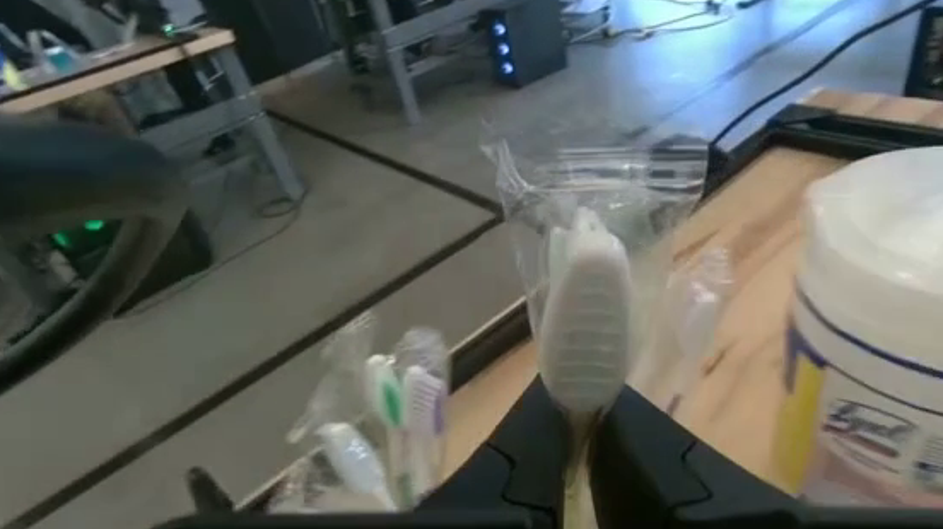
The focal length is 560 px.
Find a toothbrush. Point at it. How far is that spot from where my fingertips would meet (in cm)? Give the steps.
Where the fingertips would meet: pixel (577, 383), depth ≈ 11.0 cm
Toothbrush: pixel (349, 453), depth ≈ 21.1 cm
Ahead = object depth - fingertip depth = 21.1 - 11.0 = 10.1 cm
Right of the fingertips ≈ -7.8 cm
Down from the fingertips ≈ 4.5 cm
Total distance = √(ahead² + right² + down²) = √(10.1² + (-7.8)² + 4.5²) = 13.5 cm
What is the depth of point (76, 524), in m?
1.58
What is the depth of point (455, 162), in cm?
301.9
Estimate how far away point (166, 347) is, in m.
2.18
